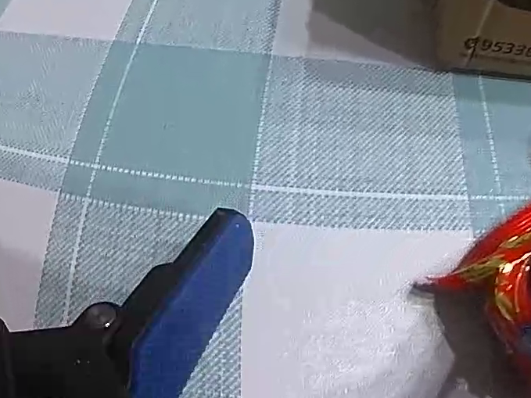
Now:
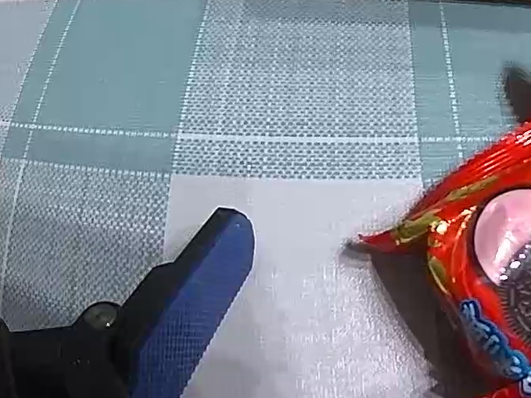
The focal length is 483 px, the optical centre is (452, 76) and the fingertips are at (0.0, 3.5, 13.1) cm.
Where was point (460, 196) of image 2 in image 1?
[515, 244]
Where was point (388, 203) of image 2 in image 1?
[445, 251]
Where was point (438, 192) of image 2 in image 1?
[489, 241]
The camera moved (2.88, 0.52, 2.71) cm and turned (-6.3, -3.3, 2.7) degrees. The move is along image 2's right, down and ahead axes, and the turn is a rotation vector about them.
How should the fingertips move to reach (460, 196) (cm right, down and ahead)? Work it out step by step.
In image 1: (515, 244)
Lens distortion: small
With the camera's turn undone = (515, 244) rotated by (6.3, 3.3, -2.7) degrees = (548, 184)
Parallax in x = 548 - 460 = 88 px
Pixels from centre = 548 - 452 = 96 px
Depth = (focal length * move right - pixels from centre * move ahead) / parallax = (483 * 2.88 - 96 * 2.71) / 88 = (1391.04 - 260.16) / 88 = 1130.88 / 88 = 12.9 cm
Right of the camera = (x - centre x) * depth / focal length = (460 - 452) * 12.9 / 483 = 0.2 cm
Down from the camera = (y - centre y) * depth / focal length = (196 - 76) * 12.9 / 483 = 3.2 cm
Offset = (right, down, depth) - fingertips = (0.2, 3.2, 12.9) - (0.0, 3.5, 13.1) = (0.2, -0.3, -0.2) cm
Is that point where the fingertips would close? yes
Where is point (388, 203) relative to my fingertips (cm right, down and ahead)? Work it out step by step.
In image 1: (445, 251)
Lens distortion: small
With the camera's turn undone = (445, 251) rotated by (6.3, 3.3, -2.7) degrees = (479, 193)
Parallax in x = 479 - 388 = 91 px
Pixels from centre = 479 - 452 = 27 px
Depth = (focal length * move right - pixels from centre * move ahead) / parallax = (483 * 2.88 - 27 * 2.71) / 91 = (1391.04 - 73.17) / 91 = 1317.87 / 91 = 14.5 cm
Right of the camera = (x - centre x) * depth / focal length = (388 - 452) * 14.5 / 483 = -1.9 cm
Down from the camera = (y - centre y) * depth / focal length = (203 - 76) * 14.5 / 483 = 3.8 cm
Offset = (right, down, depth) - fingertips = (-1.9, 3.8, 14.5) - (0.0, 3.5, 13.1) = (-1.9, 0.3, 1.4) cm
Is that point where the fingertips would close? maybe
